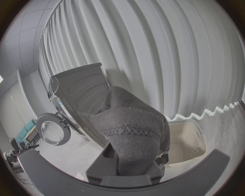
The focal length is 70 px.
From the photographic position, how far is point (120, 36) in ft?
1.524

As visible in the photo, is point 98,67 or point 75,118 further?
point 98,67

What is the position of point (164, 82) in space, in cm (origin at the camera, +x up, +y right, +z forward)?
(15.1, 41.3, 58.4)

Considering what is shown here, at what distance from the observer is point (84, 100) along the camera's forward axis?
0.372 metres

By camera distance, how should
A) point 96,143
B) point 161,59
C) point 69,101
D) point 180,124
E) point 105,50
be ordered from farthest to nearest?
point 105,50 > point 161,59 > point 96,143 > point 180,124 > point 69,101

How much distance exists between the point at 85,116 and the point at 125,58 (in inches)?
22.45

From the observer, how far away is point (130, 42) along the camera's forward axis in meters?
0.513

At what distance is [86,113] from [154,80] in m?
0.603

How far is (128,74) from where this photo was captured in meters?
0.611

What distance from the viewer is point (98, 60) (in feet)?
2.289

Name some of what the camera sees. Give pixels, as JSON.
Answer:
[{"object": "matching curved bar", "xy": [204, 173]}]

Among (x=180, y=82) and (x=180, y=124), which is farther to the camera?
(x=180, y=82)

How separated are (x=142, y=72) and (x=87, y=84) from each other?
522 mm

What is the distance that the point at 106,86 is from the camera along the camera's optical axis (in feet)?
1.876

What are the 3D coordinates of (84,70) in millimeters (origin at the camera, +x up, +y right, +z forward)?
(182, -257, 382)

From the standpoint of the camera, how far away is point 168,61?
0.449 meters

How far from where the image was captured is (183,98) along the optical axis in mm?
563

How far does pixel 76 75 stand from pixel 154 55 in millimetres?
597
